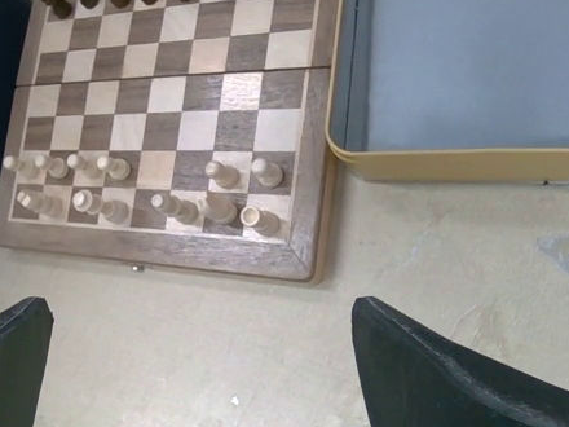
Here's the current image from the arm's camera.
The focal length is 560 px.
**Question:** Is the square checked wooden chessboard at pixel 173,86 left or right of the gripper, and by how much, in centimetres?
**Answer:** From here, 2 cm to the left.

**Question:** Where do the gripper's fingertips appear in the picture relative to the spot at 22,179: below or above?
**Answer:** The gripper's fingertips appear below the spot at 22,179 in the picture.

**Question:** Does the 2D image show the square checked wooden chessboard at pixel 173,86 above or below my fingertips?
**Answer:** The square checked wooden chessboard at pixel 173,86 appears above the fingertips in the 2D image.

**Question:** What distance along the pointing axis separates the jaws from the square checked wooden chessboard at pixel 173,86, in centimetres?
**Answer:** Still 28 cm.

